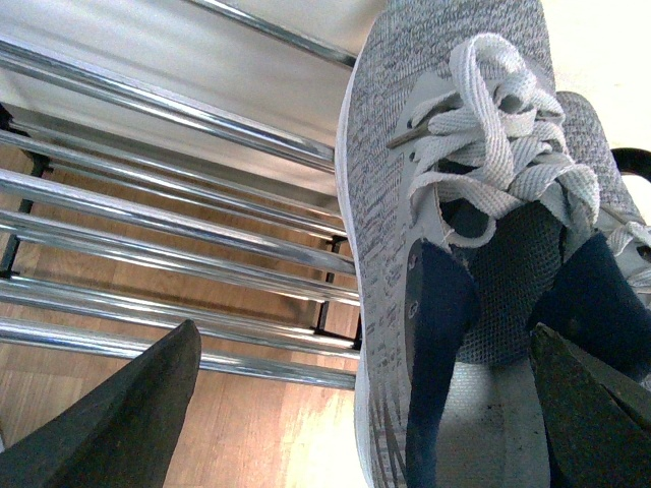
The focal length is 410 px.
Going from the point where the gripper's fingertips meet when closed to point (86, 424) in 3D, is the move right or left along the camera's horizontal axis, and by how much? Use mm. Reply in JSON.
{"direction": "left", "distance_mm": 47}

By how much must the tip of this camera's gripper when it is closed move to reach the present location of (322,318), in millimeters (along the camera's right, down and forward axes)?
(-12, 97, 584)

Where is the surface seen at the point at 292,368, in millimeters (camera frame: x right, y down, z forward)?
(-16, 58, 196)

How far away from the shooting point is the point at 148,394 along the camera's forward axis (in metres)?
0.07

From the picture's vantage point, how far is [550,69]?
0.498 ft

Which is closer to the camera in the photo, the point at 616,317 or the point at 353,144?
the point at 616,317

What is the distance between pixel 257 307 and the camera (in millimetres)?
682

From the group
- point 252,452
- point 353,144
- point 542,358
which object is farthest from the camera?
point 252,452

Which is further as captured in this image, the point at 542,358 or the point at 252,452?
the point at 252,452

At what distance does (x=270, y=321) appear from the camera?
0.68 metres

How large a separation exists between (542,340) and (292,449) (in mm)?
668

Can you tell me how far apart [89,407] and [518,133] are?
11.5cm

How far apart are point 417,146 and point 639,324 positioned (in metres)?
0.07

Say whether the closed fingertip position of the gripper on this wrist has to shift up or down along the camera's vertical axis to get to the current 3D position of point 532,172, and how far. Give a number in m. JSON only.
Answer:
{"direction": "up", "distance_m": 0.041}

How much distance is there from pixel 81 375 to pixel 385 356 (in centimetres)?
63.5

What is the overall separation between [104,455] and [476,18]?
6.96 inches

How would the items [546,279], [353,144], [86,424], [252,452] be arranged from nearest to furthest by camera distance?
[86,424] → [546,279] → [353,144] → [252,452]

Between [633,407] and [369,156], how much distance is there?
0.12 m

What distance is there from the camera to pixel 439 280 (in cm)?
9.8

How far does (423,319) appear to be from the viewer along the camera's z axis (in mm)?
96

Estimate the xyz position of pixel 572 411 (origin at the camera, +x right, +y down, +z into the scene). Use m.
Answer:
(0.051, 0.033, 0.083)

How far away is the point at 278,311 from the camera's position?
69.2 cm

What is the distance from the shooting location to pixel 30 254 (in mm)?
608

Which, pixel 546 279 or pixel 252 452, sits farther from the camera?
pixel 252 452

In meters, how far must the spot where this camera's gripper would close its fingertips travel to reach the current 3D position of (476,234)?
0.04

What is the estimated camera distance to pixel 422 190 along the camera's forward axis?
11.2cm

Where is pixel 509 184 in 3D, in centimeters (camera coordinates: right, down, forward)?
(4.7, -1.6, 10.3)
